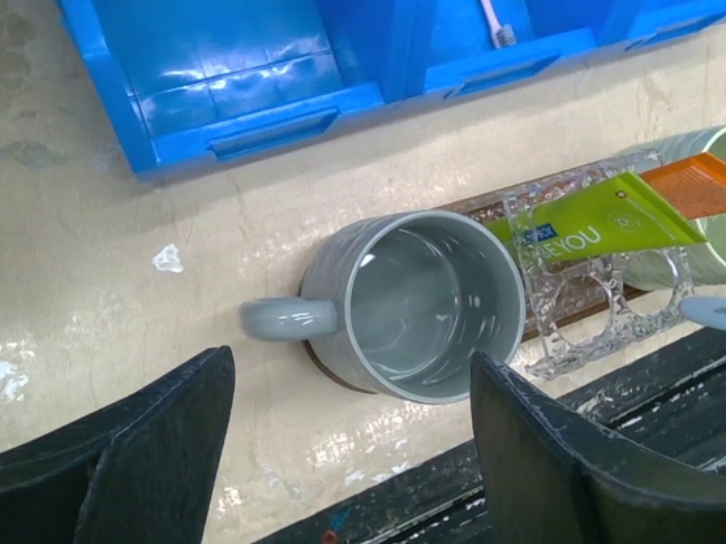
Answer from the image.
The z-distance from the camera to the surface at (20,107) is 31.9 centimetres.
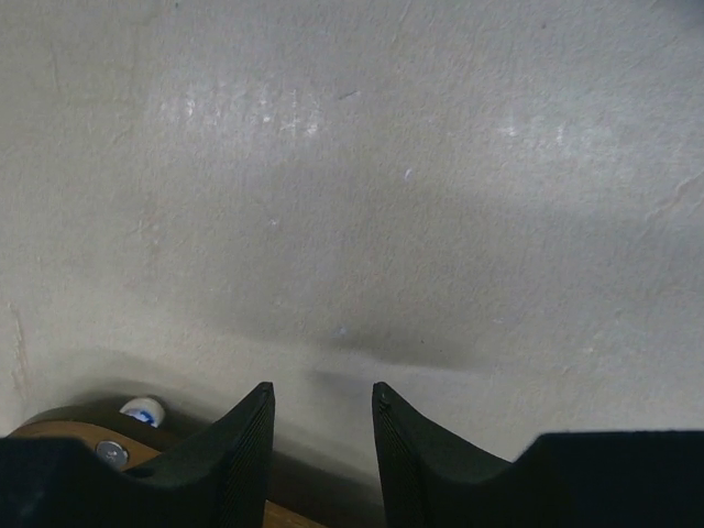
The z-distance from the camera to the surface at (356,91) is 14.0 centimetres.
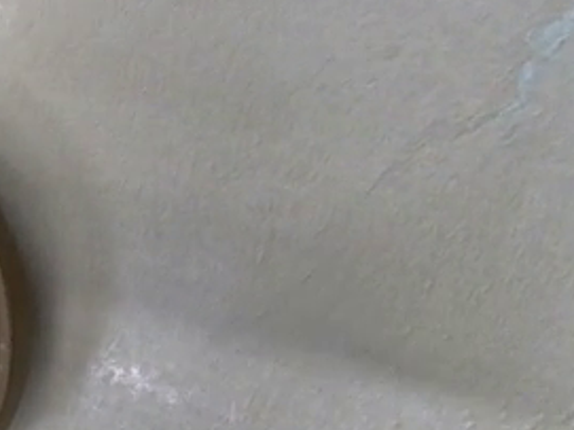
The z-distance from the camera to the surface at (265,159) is 20.3 centimetres.
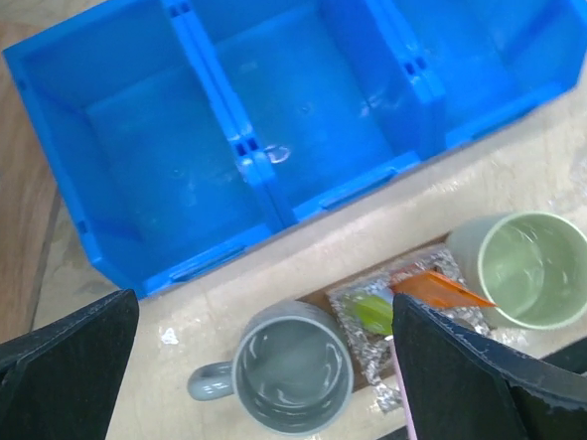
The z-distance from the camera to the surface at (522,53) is 43.7 centimetres.
